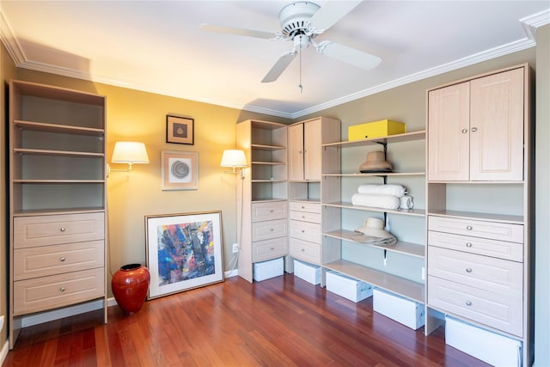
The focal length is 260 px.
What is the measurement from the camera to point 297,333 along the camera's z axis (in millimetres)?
2377

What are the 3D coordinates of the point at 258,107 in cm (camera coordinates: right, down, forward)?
(-25, -112, 393)

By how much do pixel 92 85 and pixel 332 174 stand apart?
110 inches

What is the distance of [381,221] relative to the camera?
9.48ft

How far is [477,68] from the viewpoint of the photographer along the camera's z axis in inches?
93.0

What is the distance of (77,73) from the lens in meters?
2.63

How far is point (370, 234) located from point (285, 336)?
51.5 inches

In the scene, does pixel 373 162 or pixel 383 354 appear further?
pixel 373 162

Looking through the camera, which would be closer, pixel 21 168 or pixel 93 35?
pixel 93 35

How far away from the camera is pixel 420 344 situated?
2.21 meters

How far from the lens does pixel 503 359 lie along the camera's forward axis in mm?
1896

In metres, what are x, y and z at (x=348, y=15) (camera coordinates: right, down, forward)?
(0.48, -1.10, 1.73)

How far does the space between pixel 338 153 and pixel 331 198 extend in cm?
62

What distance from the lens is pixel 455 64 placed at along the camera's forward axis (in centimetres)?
246

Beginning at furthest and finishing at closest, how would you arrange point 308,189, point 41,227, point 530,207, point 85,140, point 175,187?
point 308,189
point 175,187
point 85,140
point 41,227
point 530,207

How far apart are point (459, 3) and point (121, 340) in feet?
11.6

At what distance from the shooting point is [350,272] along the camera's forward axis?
10.0 feet

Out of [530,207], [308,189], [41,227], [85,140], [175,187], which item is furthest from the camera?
[308,189]

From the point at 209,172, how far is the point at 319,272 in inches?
77.4

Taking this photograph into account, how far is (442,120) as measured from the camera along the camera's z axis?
7.32 feet

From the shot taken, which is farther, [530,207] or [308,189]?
[308,189]

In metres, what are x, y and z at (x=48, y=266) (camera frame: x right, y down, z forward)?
(-1.94, 0.71, 2.26)

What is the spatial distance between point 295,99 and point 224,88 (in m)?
0.96
